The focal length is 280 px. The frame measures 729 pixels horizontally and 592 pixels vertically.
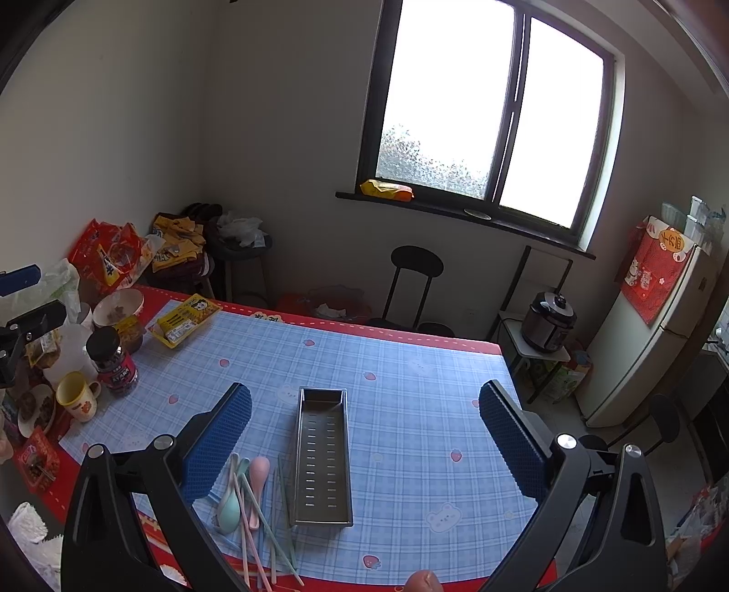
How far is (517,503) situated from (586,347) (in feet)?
6.015

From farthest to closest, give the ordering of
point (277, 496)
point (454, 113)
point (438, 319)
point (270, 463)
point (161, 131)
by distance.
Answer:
1. point (438, 319)
2. point (454, 113)
3. point (161, 131)
4. point (270, 463)
5. point (277, 496)

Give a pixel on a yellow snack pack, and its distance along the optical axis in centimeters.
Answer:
(187,320), 63.6 centimeters

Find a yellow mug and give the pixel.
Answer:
[78, 402]

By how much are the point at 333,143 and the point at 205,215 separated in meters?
0.692

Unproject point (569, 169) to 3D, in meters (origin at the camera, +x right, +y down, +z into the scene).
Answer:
(1.201, -0.779, 1.166)

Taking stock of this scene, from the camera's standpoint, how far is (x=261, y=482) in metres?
0.383

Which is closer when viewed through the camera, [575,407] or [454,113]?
[454,113]

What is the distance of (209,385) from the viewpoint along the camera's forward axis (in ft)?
1.777

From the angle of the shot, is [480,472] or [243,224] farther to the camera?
[243,224]

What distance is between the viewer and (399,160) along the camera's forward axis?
4.179ft

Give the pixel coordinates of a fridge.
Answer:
(661,328)

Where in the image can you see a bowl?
(120, 308)

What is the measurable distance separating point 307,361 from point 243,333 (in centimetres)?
19.7

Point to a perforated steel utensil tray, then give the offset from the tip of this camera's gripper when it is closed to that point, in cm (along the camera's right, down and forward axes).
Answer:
(322,460), offset (-7.5, 25.1, 32.2)

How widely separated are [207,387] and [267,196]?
1.060 meters

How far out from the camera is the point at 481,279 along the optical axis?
1462 millimetres

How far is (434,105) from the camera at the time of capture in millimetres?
1093

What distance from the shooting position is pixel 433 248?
1391 mm

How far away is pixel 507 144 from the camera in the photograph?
1140 millimetres

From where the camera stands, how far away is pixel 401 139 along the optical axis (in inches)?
47.63

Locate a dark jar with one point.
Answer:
(114, 362)

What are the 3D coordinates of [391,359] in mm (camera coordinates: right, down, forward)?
(70, 144, 696)
